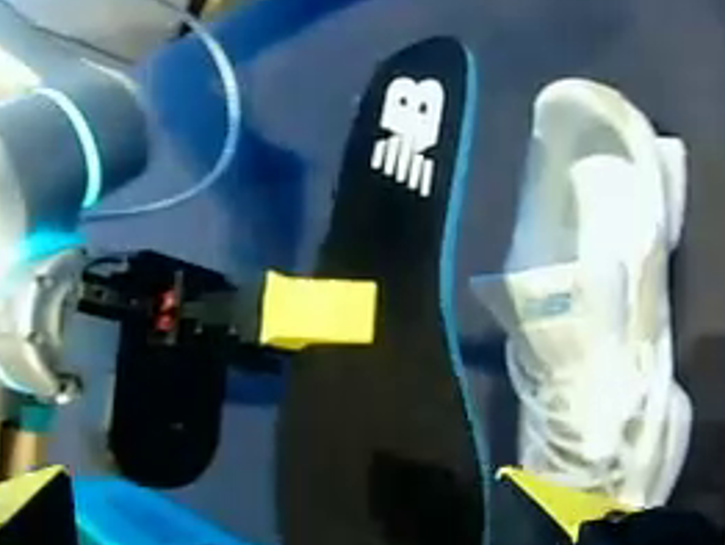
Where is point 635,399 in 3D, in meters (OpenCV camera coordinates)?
(0.134, 0.062, 0.260)

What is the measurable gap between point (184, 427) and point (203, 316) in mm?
66

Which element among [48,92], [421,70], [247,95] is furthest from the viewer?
[247,95]

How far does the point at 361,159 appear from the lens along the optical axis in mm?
238

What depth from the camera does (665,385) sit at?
0.956ft

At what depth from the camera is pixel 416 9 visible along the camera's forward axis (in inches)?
20.89

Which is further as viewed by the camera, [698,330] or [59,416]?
[59,416]

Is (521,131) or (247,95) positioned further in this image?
(247,95)

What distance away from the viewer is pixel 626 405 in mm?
262

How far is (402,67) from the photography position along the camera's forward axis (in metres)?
0.244

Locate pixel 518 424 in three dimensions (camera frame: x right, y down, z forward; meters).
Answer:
(0.113, 0.107, 0.397)

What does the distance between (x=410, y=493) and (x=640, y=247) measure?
169mm

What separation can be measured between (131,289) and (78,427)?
715 mm

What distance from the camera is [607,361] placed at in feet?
0.864

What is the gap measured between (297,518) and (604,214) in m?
0.263

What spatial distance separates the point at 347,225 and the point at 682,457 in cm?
25.5

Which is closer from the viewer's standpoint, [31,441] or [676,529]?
[676,529]

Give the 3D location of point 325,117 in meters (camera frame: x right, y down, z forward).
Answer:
(-0.036, -0.158, 0.583)

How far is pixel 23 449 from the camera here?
155.4 cm

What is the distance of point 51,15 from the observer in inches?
71.67

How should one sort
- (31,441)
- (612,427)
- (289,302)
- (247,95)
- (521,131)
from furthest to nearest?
(31,441) > (247,95) > (521,131) > (612,427) > (289,302)

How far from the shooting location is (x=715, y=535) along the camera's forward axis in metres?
0.072

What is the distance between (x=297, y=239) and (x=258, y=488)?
0.251 meters
